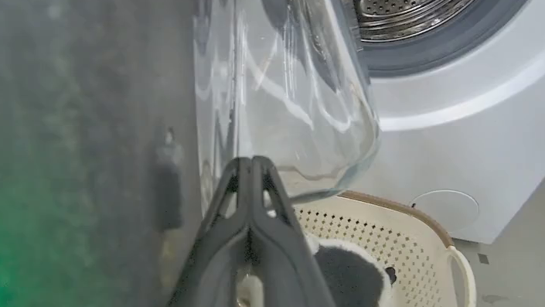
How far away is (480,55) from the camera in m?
0.487

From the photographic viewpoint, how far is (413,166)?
595 mm

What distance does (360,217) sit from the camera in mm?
597

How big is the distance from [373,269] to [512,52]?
330mm

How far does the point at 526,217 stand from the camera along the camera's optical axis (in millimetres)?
784

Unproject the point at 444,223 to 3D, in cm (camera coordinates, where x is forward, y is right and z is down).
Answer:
(66.9, 30.0, 12.4)

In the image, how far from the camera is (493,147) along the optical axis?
548 millimetres

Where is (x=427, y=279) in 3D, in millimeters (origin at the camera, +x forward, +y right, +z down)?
(553, 224, 183)

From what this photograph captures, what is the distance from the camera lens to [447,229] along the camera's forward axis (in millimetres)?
676

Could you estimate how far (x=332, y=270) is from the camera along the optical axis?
0.500 metres

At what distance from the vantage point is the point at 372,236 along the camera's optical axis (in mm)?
605

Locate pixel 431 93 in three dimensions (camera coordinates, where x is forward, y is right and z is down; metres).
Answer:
(0.530, 0.221, -0.082)

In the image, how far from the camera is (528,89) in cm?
48.2

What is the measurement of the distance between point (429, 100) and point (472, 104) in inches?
2.19

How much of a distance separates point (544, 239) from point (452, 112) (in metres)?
0.419

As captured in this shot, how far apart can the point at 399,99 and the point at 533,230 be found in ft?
1.522

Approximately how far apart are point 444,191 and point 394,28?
274mm

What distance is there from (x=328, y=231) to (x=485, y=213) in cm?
26.6
